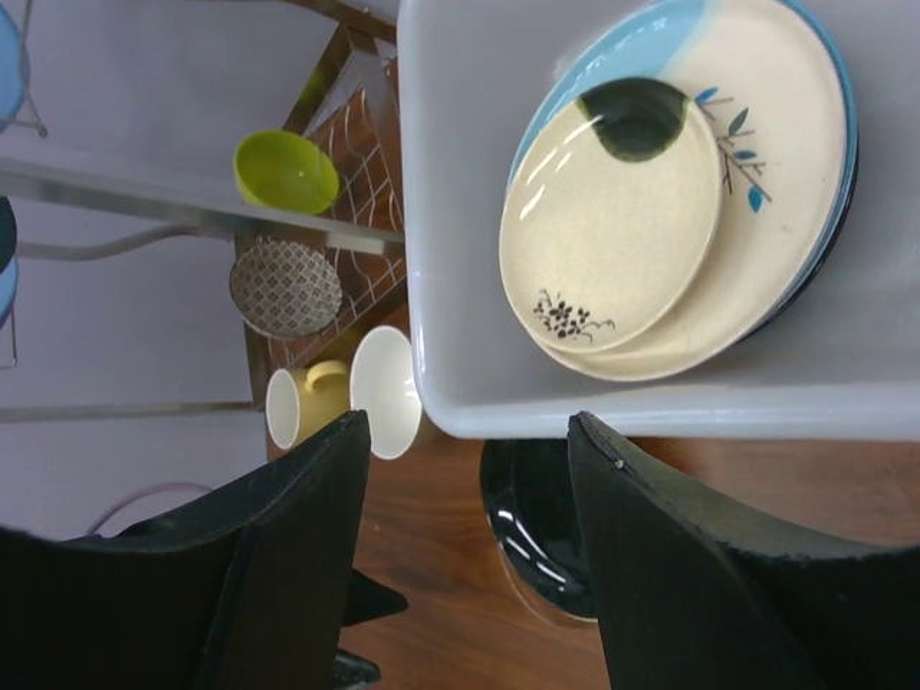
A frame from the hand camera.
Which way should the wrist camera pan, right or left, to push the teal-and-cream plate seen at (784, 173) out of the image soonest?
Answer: Left.
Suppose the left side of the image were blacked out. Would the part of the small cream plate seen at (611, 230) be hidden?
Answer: No.
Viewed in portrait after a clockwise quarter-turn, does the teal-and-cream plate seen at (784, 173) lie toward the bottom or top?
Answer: Bottom.
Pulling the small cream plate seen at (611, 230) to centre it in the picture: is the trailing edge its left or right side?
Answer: Right.
